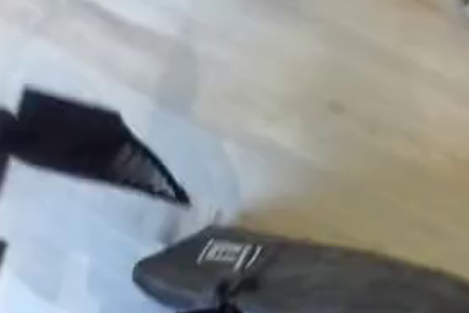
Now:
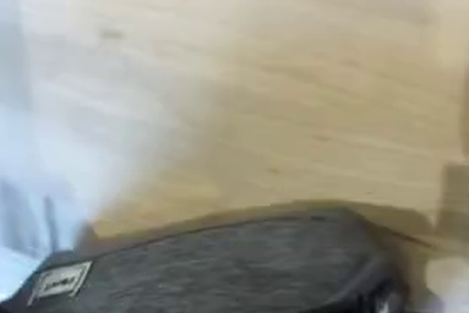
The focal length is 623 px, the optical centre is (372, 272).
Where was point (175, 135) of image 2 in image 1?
[358, 188]
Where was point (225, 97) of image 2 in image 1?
[411, 171]
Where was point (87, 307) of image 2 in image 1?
[265, 291]
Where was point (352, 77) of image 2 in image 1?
out of view
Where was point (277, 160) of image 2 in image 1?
[437, 226]
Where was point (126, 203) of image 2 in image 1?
[291, 231]
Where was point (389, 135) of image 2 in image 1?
out of view
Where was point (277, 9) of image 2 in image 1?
out of view
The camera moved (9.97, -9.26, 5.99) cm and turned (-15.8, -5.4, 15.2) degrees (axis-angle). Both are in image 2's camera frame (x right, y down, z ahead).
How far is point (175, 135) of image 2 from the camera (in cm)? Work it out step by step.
Same point in image 1: (358, 188)
Lens distortion: small
With the camera's turn undone = (358, 188) rotated by (15.8, 5.4, -15.2) degrees = (370, 3)
Disparity in x = 370 - 175 = 195 px
Pixels from centre = 370 - 372 = -2 px
Depth = (focal length · move right - pixels from centre · move ahead) / disparity = (623 · 9.97 - (-2) · 5.99) / 195 = (6211.31 - (-11.98)) / 195 = 6223.29 / 195 = 31.9 cm
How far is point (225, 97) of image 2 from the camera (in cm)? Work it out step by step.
Same point in image 1: (411, 171)
Lens distortion: small
With the camera's turn undone = (411, 171) rotated by (15.8, 5.4, -15.2) degrees = (421, -34)
Disparity in x = 421 - 225 = 196 px
Pixels from centre = 421 - 372 = 49 px
Depth = (focal length · move right - pixels from centre · move ahead) / disparity = (623 · 9.97 - 49 · 5.99) / 196 = (6211.31 - 293.51) / 196 = 5917.8 / 196 = 30.2 cm
